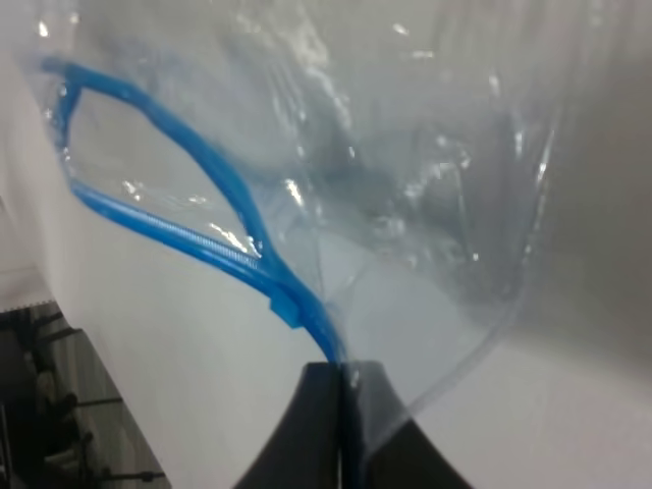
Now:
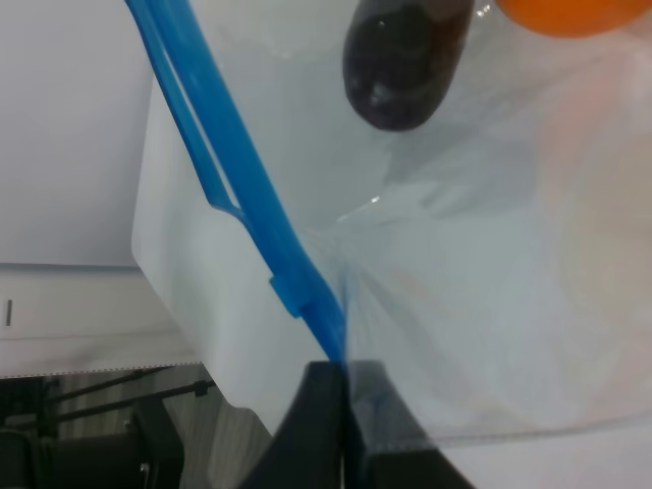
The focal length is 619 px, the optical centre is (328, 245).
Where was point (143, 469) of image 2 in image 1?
out of view
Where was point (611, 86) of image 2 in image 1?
out of view
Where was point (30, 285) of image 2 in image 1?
out of view
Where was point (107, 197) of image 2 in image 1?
out of view
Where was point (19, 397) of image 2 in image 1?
out of view
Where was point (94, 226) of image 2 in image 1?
out of view
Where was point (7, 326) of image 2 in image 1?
out of view
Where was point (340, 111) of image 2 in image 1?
out of view
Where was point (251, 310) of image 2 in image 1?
[57, 213]
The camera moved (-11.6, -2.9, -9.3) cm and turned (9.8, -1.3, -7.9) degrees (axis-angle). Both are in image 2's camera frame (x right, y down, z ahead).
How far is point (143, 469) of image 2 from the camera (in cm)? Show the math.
Match in image 1: out of view, so can't triangulate
Depth ≈ 59.7 cm
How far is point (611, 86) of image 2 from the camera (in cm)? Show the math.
Match in image 1: out of view, so can't triangulate
Depth ≈ 26.0 cm
